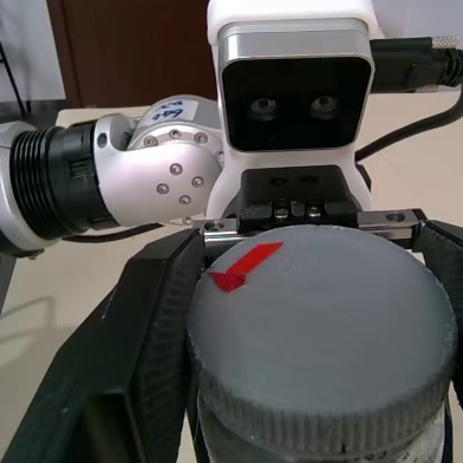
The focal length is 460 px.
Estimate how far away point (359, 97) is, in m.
0.128
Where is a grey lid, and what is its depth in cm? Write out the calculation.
Location: (318, 328)
Edges: (191, 340), (455, 340)
Span in pixels = 455 - 191 = 264 px
Actual span ≈ 4.3 cm
Distance = focal length × actual span / span in pixels = 460 × 4.3 / 264 = 7.5 cm
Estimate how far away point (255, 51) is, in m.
0.113
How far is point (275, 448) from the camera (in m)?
0.068
